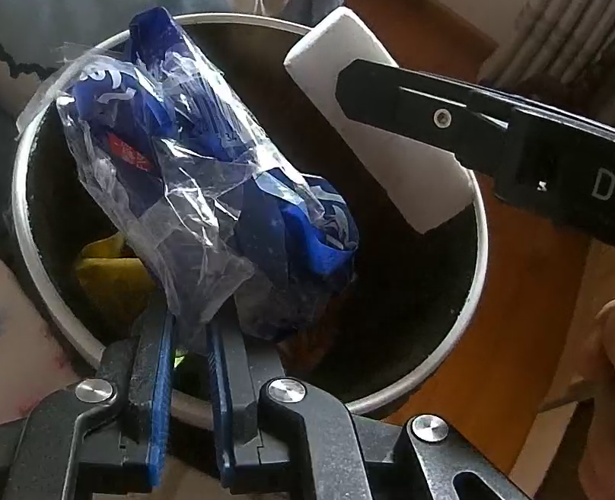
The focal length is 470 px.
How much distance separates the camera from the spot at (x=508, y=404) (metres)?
0.925 m.
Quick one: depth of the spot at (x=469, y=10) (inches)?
52.2 in.
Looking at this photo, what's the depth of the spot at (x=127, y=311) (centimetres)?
14.3 cm.
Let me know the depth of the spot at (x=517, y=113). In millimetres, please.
88 mm.
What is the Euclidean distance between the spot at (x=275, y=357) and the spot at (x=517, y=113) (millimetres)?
70 mm.
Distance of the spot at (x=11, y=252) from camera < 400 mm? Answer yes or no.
Yes.
